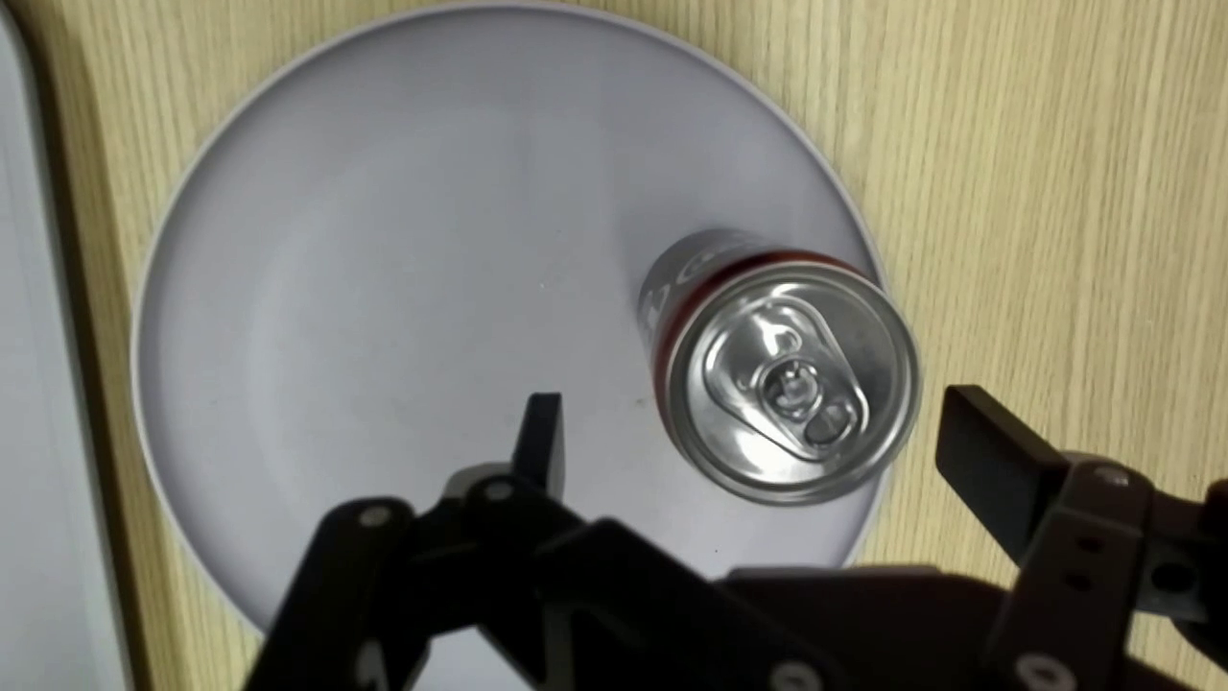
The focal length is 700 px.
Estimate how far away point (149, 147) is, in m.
0.243
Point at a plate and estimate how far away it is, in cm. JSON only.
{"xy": [433, 204], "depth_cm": 24.2}
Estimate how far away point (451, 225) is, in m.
0.243
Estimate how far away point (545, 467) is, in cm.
12.5
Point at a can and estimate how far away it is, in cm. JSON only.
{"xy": [778, 339], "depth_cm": 14.6}
